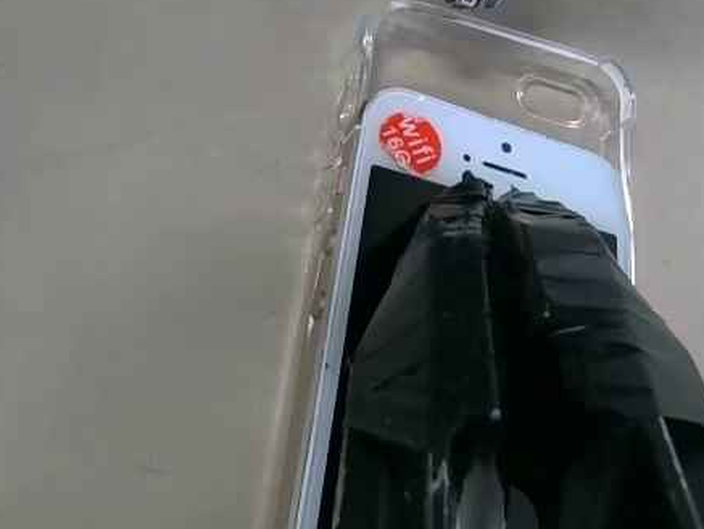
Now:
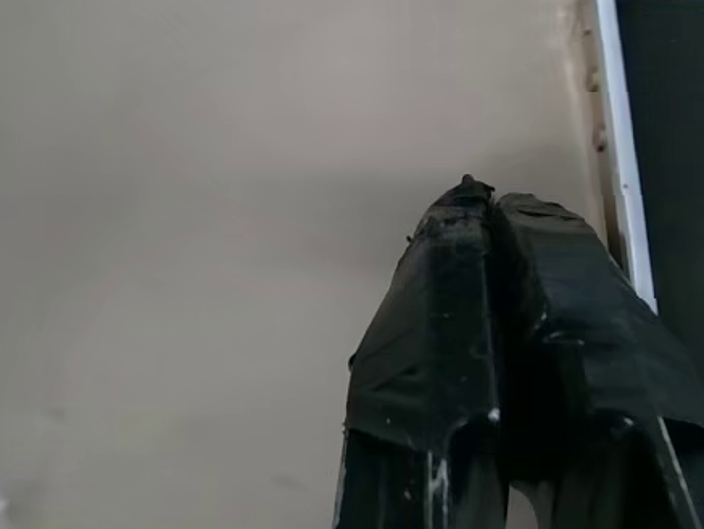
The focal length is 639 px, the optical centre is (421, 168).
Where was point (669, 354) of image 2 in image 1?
on the gripper
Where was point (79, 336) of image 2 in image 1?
out of view
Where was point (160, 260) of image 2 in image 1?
out of view
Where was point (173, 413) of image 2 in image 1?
out of view
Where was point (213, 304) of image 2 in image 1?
out of view
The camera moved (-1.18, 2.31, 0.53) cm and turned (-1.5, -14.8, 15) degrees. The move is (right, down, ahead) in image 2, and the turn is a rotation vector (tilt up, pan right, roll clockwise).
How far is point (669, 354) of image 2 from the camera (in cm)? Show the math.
Same point in image 1: it moves with the camera, so can't triangulate
Depth by eye ≈ 6.2 cm
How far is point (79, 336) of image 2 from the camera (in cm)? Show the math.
Same point in image 1: out of view, so can't triangulate
Depth by eye ≈ 9.4 cm
